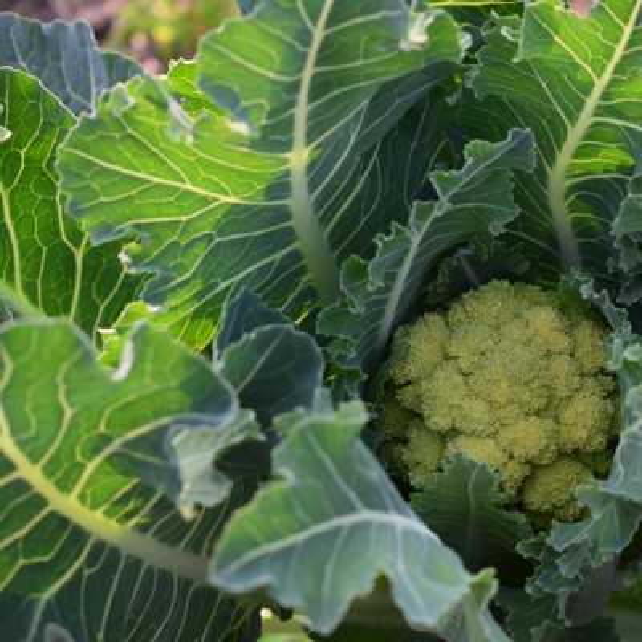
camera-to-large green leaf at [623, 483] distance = 910 millimeters
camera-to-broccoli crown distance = 1035 millimeters
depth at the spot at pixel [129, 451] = 871 millimeters
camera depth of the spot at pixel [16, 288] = 1044 millimeters
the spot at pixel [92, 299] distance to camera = 1073 millimeters
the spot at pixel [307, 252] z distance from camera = 1035 millimeters
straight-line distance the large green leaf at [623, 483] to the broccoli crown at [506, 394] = 144 millimeters
